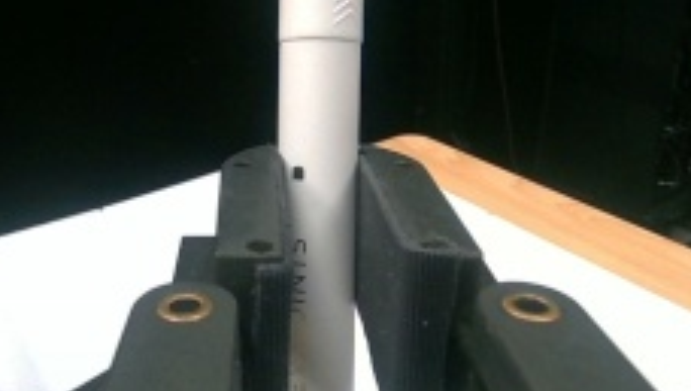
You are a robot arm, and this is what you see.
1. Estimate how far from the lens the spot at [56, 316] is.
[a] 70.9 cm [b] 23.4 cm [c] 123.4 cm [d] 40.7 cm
d
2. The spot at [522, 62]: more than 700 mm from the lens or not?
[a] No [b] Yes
b
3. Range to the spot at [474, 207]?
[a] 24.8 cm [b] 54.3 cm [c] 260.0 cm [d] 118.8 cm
b
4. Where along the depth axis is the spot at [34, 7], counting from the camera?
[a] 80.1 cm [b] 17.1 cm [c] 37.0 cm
a
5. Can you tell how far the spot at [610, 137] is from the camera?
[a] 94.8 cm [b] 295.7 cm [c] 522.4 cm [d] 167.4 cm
d
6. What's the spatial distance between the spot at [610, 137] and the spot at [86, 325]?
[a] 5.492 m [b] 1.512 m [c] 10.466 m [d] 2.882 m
b
